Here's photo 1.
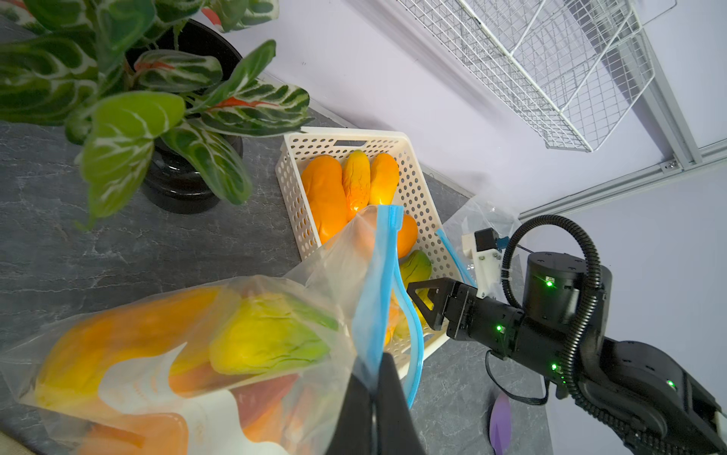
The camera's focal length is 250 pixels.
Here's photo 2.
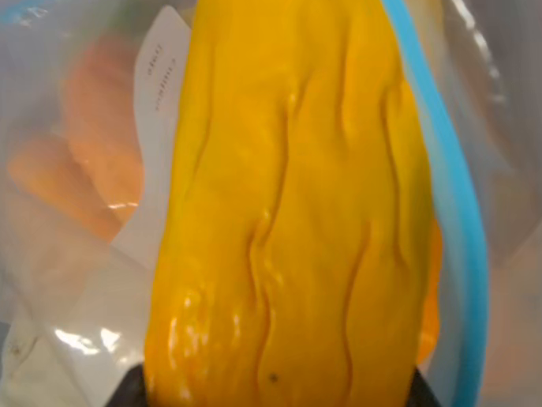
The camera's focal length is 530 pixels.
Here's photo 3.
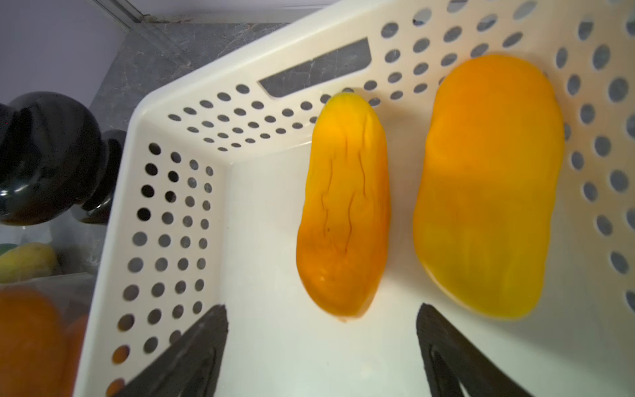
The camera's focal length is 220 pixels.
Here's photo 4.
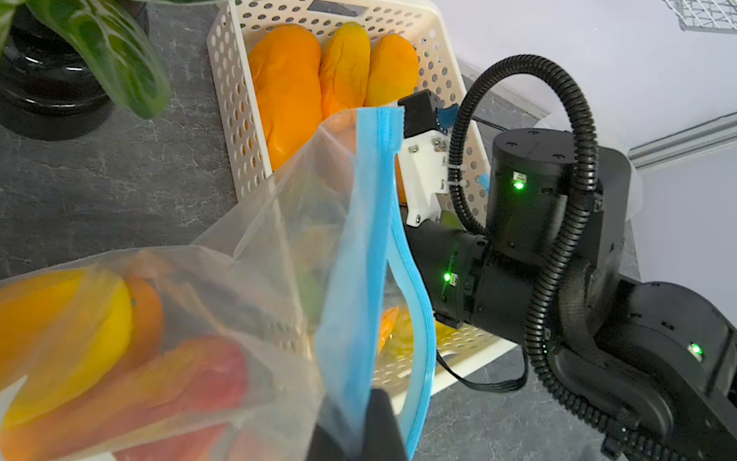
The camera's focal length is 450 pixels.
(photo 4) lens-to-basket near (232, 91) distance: 36 centimetres
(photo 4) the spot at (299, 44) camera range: 40 centimetres
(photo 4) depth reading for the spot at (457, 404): 50 centimetres
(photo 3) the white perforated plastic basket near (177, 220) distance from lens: 16 centimetres
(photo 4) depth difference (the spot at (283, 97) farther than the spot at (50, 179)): 7 centimetres
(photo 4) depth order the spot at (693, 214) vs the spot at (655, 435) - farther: the spot at (693, 214)
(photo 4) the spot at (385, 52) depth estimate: 45 centimetres
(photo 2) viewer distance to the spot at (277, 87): 9 centimetres
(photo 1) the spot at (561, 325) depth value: 23 centimetres
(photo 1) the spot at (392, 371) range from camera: 8 centimetres
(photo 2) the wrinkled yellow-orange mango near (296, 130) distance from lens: 9 centimetres
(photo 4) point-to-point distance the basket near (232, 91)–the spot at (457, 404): 36 centimetres
